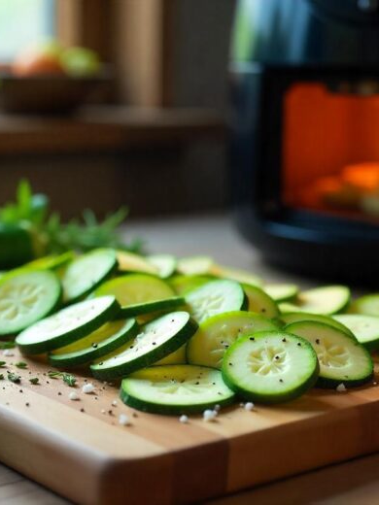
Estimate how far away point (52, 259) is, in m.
1.013
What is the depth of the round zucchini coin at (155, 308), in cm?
89.1
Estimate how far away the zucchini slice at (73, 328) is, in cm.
88.2
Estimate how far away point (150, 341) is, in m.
0.844
